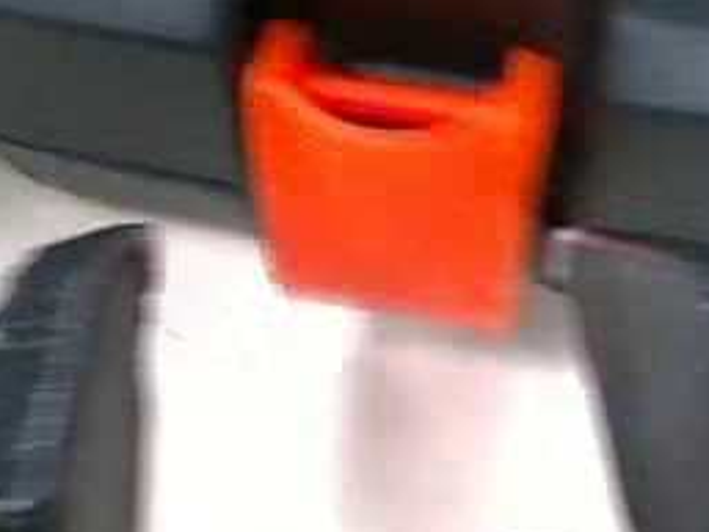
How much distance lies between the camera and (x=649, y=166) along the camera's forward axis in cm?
10.9

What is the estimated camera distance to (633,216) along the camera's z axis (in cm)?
11.8

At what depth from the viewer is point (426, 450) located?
0.482 feet

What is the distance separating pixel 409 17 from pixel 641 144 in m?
0.026

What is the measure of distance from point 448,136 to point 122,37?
3.5cm

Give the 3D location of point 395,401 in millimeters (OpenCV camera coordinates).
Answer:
(6, 18, 150)

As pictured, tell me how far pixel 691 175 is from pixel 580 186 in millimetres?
11

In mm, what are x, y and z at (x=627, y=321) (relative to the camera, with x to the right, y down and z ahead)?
(24, 5, 99)

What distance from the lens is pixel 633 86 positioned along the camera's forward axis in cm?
10.2

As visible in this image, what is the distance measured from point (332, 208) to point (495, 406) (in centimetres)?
4.7

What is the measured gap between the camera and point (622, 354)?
9.9cm

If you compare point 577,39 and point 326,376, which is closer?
point 577,39

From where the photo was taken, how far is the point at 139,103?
12.1cm

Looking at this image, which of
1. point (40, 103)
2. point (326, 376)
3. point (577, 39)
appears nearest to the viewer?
point (577, 39)

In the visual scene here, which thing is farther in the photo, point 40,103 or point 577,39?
point 40,103

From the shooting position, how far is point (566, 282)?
0.394ft

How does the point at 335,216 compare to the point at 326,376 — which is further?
the point at 326,376

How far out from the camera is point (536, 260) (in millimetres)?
129

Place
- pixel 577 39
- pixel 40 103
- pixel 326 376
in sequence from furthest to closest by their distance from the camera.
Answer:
pixel 326 376 > pixel 40 103 > pixel 577 39

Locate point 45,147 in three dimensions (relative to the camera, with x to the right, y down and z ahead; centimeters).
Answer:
(-3.9, -1.5, 13.8)

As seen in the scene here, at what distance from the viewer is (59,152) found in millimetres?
137

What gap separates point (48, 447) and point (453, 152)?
2.10 inches
